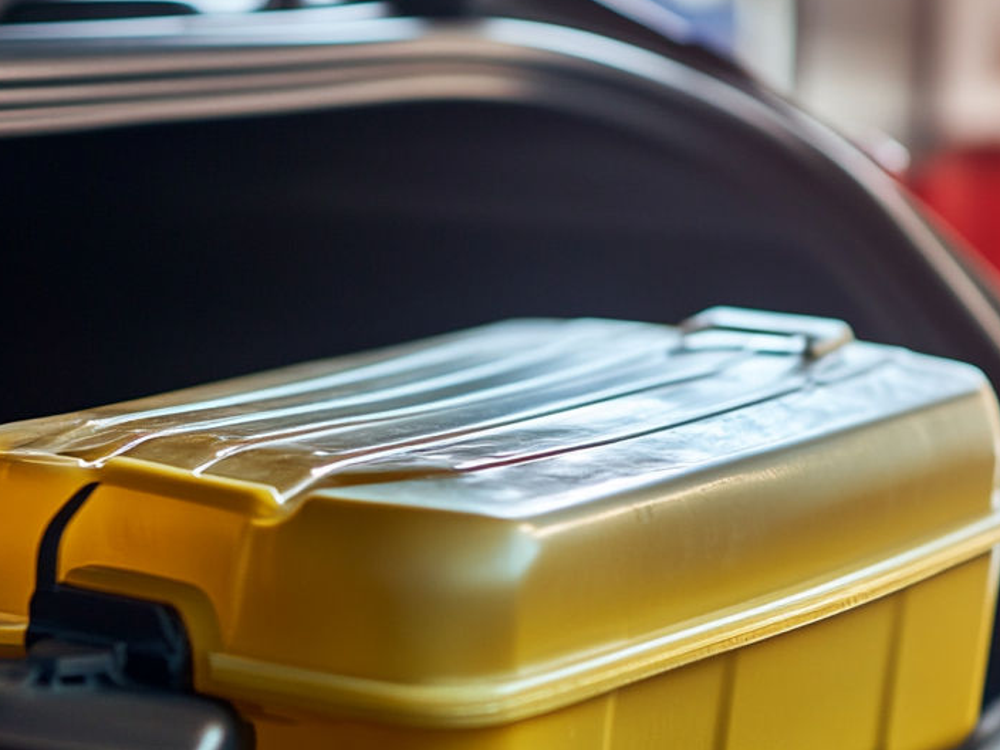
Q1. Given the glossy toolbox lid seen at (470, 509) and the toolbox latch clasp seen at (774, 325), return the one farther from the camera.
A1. toolbox latch clasp

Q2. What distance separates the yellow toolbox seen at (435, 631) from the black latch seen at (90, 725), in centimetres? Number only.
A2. 12.1

